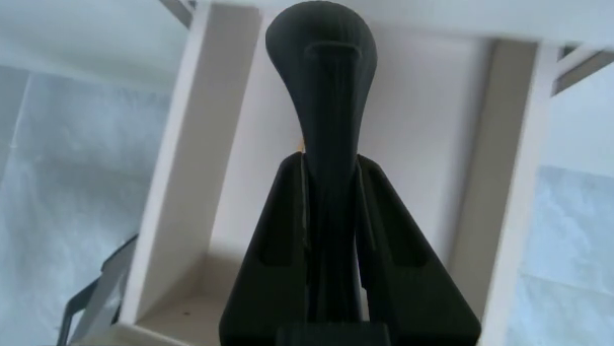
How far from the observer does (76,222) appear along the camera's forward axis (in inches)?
39.07

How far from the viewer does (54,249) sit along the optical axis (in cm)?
100.1

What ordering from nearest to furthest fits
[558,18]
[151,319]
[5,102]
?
[558,18] < [151,319] < [5,102]

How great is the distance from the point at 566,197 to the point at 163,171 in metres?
0.849

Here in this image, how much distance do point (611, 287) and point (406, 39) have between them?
0.785 m

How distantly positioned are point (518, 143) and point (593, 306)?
73.1 centimetres

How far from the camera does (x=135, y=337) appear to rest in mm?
334

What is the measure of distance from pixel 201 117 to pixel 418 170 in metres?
0.286

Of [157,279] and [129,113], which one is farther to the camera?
[129,113]

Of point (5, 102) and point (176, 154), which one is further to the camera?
point (5, 102)

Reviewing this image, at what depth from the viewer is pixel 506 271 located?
313 millimetres

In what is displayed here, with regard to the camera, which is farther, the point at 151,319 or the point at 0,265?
the point at 0,265

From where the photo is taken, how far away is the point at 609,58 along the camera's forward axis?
30.7cm

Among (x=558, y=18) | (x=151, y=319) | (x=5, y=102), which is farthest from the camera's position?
(x=5, y=102)

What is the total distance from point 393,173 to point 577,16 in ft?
0.802

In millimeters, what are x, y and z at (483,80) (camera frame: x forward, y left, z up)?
(439, -235, 123)

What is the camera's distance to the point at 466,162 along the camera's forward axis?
43.8 centimetres

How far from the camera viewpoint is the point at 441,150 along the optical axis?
1.455 feet

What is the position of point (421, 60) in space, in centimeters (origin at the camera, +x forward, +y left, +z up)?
(44.6, -15.5, 15.2)

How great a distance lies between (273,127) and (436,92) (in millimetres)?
228

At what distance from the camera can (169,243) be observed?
0.368m

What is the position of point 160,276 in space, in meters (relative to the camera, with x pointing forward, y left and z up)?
(0.365, 0.163, -0.115)

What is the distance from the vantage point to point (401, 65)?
0.450 meters
